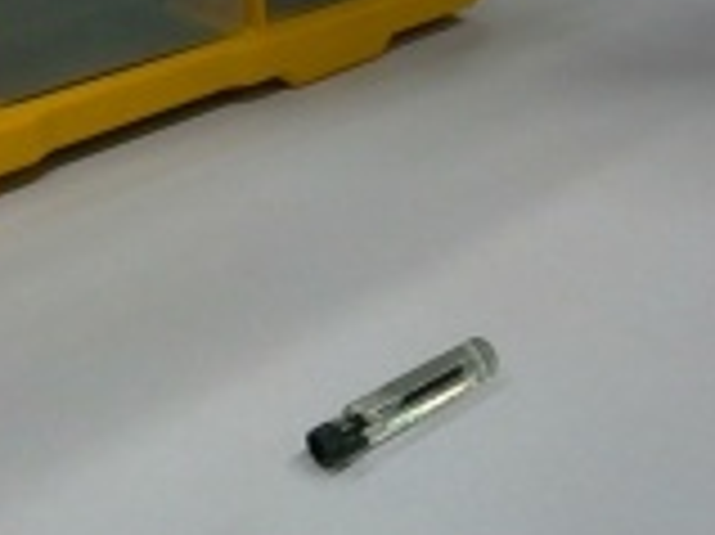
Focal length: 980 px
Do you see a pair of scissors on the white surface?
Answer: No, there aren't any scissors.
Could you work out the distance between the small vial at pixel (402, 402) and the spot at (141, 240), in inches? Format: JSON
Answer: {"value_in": 4.3}
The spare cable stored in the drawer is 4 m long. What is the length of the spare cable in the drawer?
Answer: 4 m
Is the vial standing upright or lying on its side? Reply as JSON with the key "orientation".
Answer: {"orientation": "lying on its side"}
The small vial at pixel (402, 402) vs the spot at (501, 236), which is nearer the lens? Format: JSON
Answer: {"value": "small vial at pixel (402, 402)"}
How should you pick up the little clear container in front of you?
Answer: Grip it gently around the middle of its body, since it may be fragile glass.
